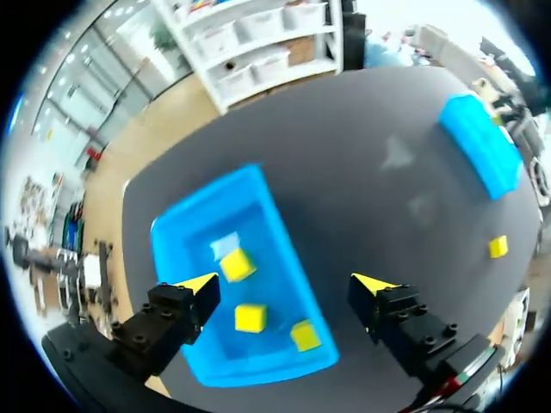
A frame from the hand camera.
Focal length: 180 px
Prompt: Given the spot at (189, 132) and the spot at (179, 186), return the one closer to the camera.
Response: The spot at (179, 186).

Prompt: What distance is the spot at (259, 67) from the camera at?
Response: 103.6 cm.

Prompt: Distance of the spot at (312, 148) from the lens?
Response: 27.3 cm.

